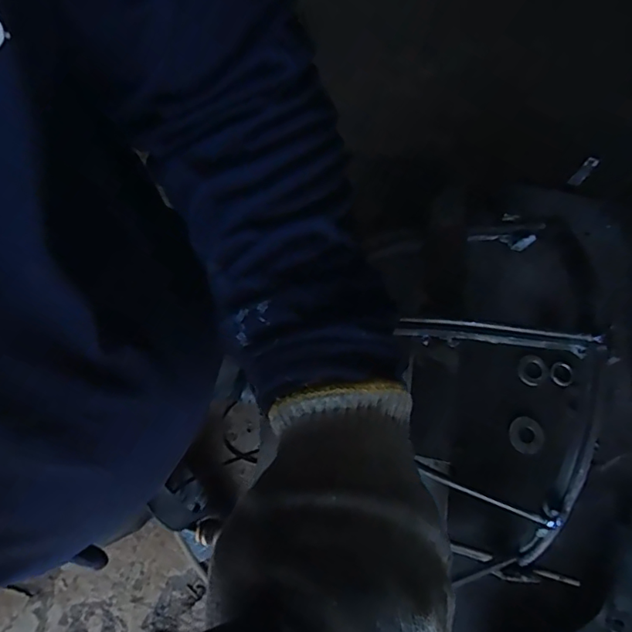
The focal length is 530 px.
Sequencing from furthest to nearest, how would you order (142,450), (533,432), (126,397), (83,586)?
1. (83,586)
2. (533,432)
3. (142,450)
4. (126,397)

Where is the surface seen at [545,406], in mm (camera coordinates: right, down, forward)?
(176, 69, 411)

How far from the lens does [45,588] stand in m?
1.105

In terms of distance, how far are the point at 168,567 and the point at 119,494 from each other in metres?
0.966

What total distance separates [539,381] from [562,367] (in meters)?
0.022

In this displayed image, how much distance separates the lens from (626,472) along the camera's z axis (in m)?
0.403

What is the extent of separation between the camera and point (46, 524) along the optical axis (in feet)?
0.852

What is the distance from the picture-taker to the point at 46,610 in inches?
43.00

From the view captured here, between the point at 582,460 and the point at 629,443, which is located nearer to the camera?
the point at 582,460

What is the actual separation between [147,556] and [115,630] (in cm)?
14.8

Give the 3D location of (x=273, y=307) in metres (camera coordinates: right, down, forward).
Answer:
(-0.019, -0.004, 0.241)

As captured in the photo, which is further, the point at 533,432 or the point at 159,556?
the point at 159,556

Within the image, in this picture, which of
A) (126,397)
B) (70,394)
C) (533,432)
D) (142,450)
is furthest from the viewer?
(533,432)

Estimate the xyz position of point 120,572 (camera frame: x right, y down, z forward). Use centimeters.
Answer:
(-41.0, 53.9, 112.2)

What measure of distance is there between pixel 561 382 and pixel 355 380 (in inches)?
9.95

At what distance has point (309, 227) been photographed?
247mm

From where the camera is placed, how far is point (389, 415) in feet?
0.799

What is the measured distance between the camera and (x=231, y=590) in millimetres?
210

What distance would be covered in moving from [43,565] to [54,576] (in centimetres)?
101.9

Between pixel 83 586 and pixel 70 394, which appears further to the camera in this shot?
pixel 83 586

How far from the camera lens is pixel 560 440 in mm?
402

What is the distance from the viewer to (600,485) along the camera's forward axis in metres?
0.395

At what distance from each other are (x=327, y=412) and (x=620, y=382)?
29.7cm
